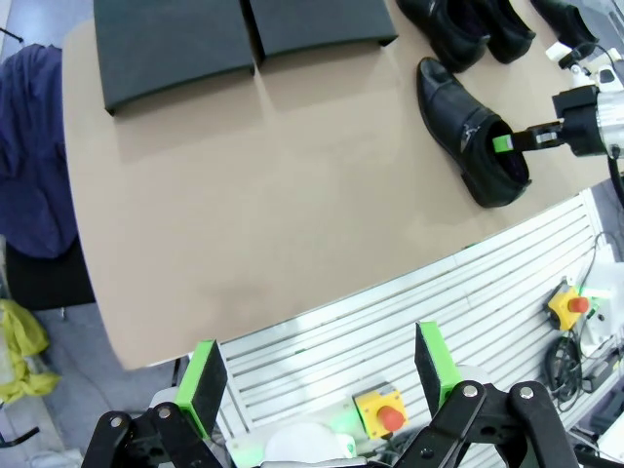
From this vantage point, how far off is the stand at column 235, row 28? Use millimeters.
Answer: 419 mm
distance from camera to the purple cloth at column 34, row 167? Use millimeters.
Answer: 688 mm
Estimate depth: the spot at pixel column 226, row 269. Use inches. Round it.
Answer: 18 in
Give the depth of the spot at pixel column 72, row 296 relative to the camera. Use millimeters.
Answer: 857 mm
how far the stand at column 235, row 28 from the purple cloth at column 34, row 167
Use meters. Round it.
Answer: 0.67 m
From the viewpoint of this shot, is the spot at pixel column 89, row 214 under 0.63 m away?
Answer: yes
